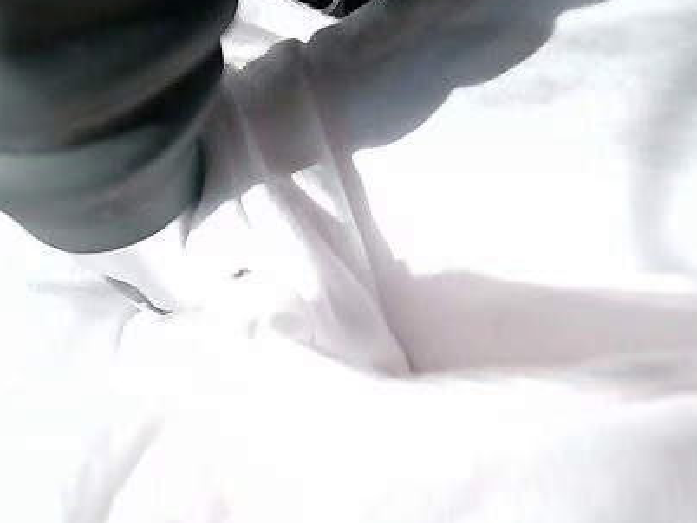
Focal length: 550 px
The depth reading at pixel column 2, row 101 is 71 mm.
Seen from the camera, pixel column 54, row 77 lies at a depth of 71 mm.
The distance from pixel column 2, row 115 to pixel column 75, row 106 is 9 mm.
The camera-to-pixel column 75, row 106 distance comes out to 77 mm.
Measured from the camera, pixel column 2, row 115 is 73 mm away.
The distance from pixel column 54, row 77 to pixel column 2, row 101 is 8 mm.
